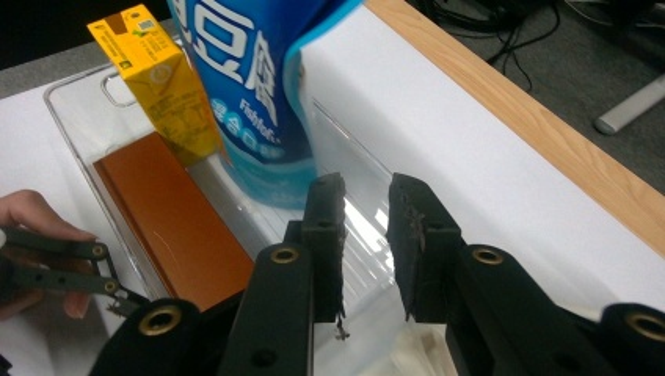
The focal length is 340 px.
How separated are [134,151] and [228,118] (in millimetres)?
91

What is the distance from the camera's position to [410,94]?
36.5 centimetres

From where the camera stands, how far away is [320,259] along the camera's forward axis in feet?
0.255

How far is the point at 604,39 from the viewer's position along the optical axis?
1.412m

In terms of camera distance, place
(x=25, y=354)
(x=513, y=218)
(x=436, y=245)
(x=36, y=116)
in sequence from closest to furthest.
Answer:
(x=436, y=245) → (x=25, y=354) → (x=513, y=218) → (x=36, y=116)

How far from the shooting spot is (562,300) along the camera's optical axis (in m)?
0.262

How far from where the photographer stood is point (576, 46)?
4.550 feet

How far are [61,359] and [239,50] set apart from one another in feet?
0.786

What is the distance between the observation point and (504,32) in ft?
4.635

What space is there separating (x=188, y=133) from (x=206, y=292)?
0.136 m

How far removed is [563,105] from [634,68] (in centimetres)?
40.8

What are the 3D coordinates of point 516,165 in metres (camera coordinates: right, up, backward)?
(0.177, 0.023, -0.324)

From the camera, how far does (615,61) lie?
134.8 cm

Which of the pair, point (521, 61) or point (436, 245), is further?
point (521, 61)

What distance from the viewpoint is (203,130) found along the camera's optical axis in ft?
0.921

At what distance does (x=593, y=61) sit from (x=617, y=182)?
135.4 centimetres

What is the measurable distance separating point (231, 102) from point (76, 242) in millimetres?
122

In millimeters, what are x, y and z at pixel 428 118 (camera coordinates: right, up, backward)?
(100, 73, -350)

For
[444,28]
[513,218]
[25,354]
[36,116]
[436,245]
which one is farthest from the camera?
[444,28]

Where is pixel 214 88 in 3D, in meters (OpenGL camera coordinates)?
(-0.067, 0.058, -0.195)

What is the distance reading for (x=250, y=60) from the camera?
15.7cm

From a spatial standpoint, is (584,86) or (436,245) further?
(584,86)
